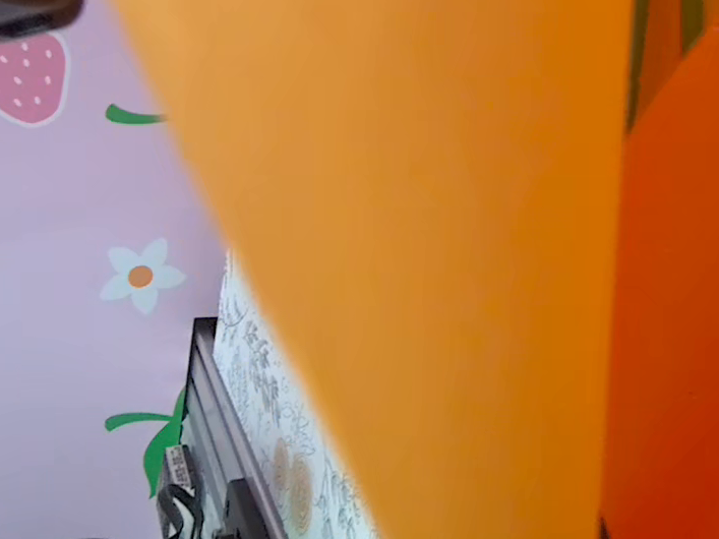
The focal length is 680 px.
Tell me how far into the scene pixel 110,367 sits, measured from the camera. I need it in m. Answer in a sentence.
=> In this image, the depth of pixel 110,367 is roughly 0.707 metres.
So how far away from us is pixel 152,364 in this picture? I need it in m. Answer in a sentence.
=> The z-distance from the camera to pixel 152,364 is 0.718 metres.
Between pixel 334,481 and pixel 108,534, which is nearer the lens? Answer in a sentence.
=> Comparing how far pixel 108,534 and pixel 334,481 are from the camera, the nearer is pixel 334,481.
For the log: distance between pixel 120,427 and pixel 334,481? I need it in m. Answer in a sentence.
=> Measured point to point, pixel 120,427 and pixel 334,481 are 0.402 metres apart.
